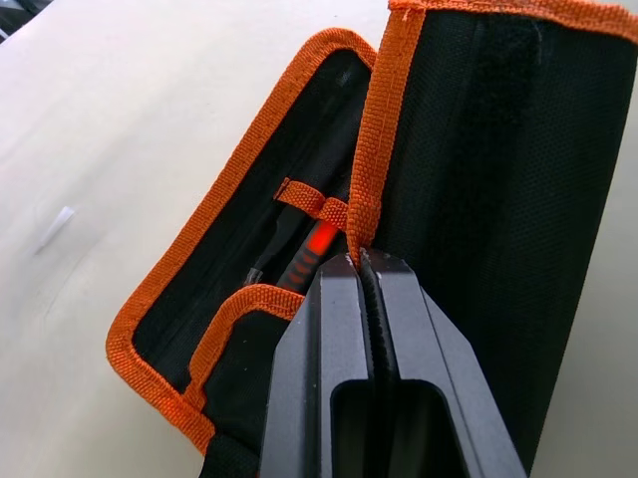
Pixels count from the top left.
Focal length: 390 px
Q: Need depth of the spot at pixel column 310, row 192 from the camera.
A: 15.2 centimetres
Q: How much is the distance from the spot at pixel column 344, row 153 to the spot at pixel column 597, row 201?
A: 8.5 centimetres
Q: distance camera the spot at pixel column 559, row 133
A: 10.0 centimetres
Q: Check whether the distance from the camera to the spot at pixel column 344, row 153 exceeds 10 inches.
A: No
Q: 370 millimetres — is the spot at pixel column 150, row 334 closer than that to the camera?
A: Yes
